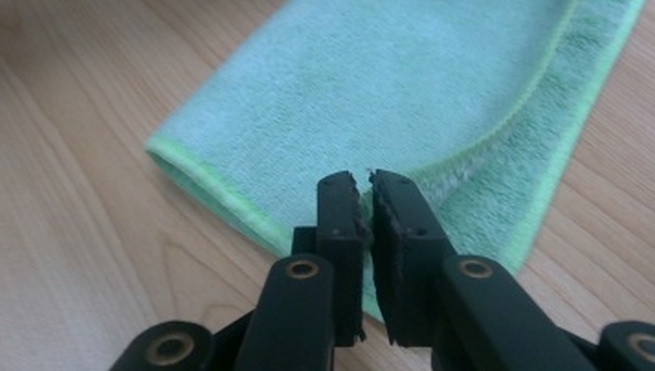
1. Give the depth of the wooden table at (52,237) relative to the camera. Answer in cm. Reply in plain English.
The camera is separated from the wooden table at (52,237) by 14.4 centimeters.
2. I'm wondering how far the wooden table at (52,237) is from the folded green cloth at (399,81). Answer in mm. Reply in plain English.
A straight line from the folded green cloth at (399,81) to the wooden table at (52,237) would be 146 millimeters long.
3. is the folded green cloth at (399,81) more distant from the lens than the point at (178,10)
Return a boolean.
false
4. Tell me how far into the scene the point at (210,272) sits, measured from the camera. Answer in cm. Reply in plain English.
Seen from the camera, the point at (210,272) lies at a depth of 13.5 centimeters.
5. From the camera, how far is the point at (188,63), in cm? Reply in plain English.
The camera is separated from the point at (188,63) by 17.7 centimeters.
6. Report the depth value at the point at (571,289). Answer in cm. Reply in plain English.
The distance from the camera to the point at (571,289) is 12.7 centimeters.
